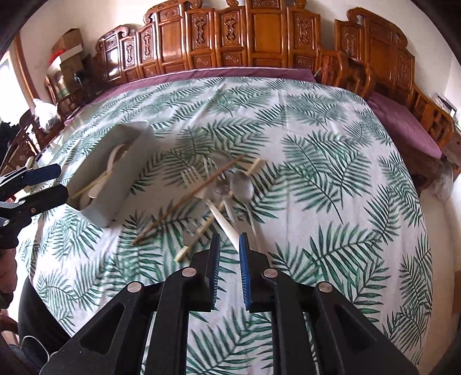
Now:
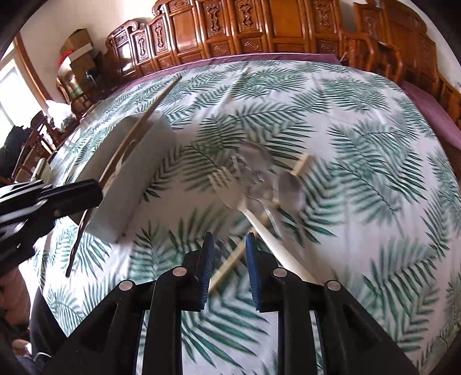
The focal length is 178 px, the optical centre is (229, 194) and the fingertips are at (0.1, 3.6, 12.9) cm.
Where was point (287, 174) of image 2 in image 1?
[242, 174]
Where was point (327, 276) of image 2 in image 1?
[272, 249]
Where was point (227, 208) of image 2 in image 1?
[195, 198]
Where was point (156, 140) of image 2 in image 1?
[142, 146]
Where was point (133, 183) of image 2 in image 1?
[122, 180]
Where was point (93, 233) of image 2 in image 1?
[85, 221]
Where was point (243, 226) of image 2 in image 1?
[207, 211]
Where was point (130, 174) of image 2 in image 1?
[120, 172]
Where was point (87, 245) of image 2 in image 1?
[80, 231]
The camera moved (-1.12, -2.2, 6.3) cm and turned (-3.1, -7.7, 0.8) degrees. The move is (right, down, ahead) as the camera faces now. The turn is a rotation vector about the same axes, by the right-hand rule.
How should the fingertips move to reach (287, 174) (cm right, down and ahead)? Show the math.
Same point in image 1: (242, 174)
Lens distortion: too large to triangulate
Estimated depth ≈ 17.1 cm
Right of the camera ≈ 5.9 cm
Down from the camera ≈ -2.0 cm
From the fingertips = (right, down, depth) - fingertips = (5.9, -2.0, 17.1) - (0.1, 3.6, 12.9) = (5.8, -5.6, 4.2) cm
If I closed now, would that point be between the fingertips? no
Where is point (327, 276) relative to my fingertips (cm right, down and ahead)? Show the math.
Same point in image 1: (272, 249)
Lens distortion: too large to triangulate
Estimated depth ≈ 12.8 cm
Right of the camera ≈ 8.6 cm
Down from the camera ≈ 7.2 cm
From the fingertips = (right, down, depth) - fingertips = (8.6, 7.2, 12.8) - (0.1, 3.6, 12.9) = (8.5, 3.6, -0.1) cm
If I closed now, would that point be between the fingertips? no
